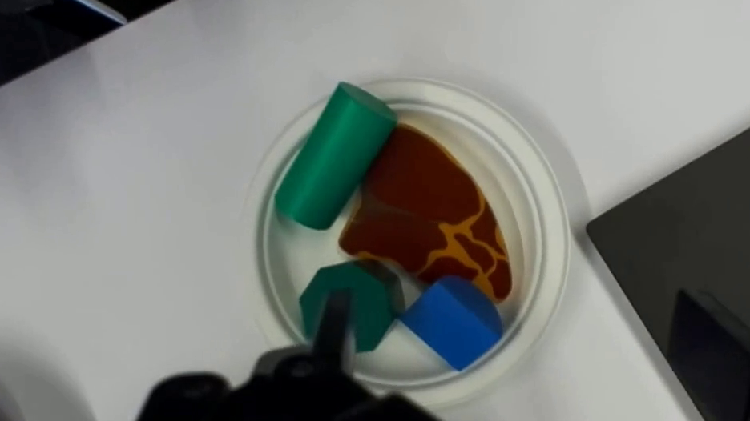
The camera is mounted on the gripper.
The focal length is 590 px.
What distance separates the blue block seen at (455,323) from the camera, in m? Approximately 0.245 m.
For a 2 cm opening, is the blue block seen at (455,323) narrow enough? Nope
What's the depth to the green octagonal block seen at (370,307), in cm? I'd say 24.0 cm.
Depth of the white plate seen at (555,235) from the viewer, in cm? About 25.9 cm.
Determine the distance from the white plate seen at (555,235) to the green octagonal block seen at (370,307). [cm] About 8.8 cm apart.
